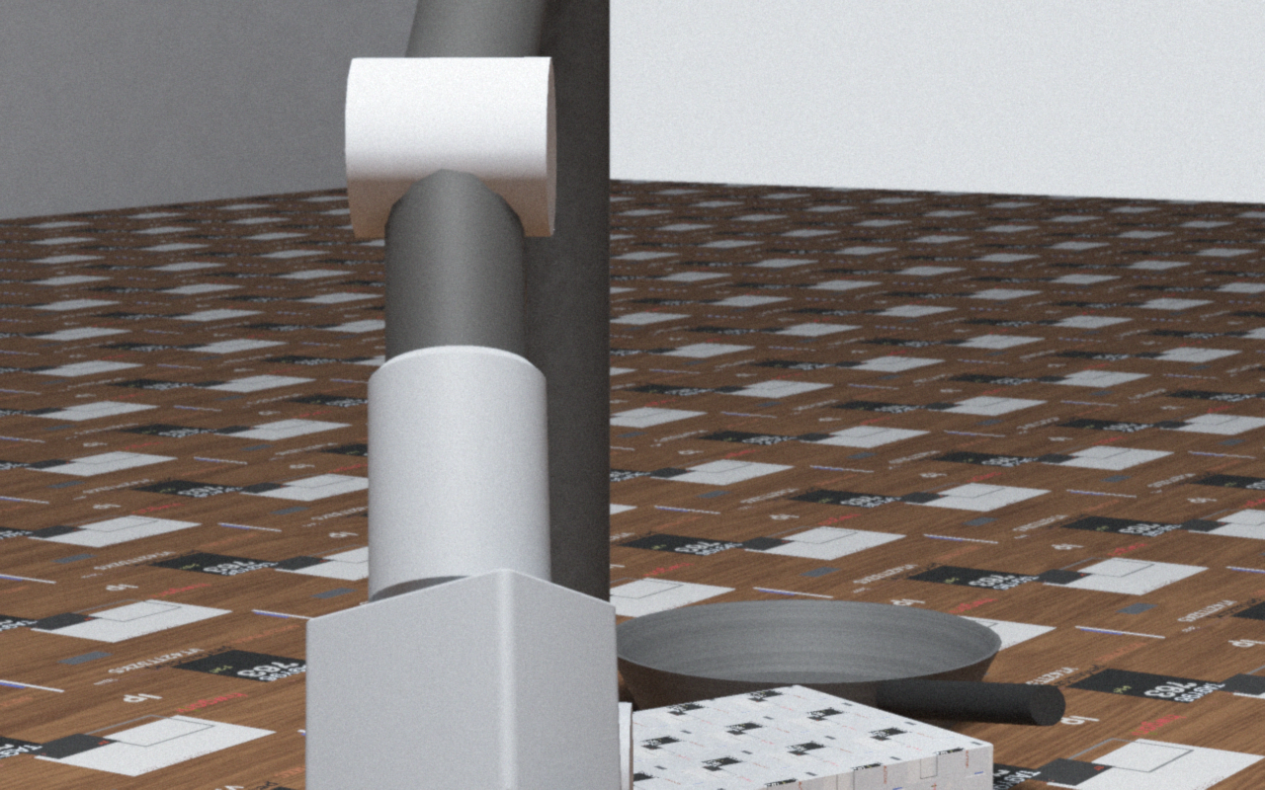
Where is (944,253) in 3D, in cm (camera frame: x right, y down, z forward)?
(50.0, -22.7, 500.5)

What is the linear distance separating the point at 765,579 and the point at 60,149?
12.751ft

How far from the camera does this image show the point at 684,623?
1.969 m

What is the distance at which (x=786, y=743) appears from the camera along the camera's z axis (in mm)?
1567

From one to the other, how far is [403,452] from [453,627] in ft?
0.180

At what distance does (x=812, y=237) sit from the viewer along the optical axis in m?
5.324

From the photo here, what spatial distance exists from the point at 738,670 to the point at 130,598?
0.507 meters

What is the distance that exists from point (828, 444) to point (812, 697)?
4.286ft

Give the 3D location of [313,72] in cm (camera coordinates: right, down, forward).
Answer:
(-67.0, -67.8, 656.1)

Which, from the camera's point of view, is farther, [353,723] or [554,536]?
[554,536]

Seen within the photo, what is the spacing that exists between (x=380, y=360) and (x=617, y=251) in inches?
58.20

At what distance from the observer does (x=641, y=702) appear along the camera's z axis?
72.74 inches

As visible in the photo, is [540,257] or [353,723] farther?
[540,257]

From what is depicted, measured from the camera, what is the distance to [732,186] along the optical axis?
6647 millimetres

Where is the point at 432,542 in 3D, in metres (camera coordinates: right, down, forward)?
(-0.053, 0.039, 0.830)

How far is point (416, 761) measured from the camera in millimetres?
811

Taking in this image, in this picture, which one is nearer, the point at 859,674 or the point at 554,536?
the point at 554,536

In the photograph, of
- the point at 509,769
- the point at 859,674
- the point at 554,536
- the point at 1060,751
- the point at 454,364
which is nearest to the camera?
the point at 509,769

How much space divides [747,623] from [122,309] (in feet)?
7.797

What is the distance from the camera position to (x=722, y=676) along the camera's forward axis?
1.965m

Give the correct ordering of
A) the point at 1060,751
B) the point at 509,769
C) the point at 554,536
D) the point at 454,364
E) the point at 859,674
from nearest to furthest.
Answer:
the point at 509,769 → the point at 454,364 → the point at 554,536 → the point at 1060,751 → the point at 859,674

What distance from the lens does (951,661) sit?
1.926 metres

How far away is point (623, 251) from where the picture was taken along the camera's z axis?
16.656 feet
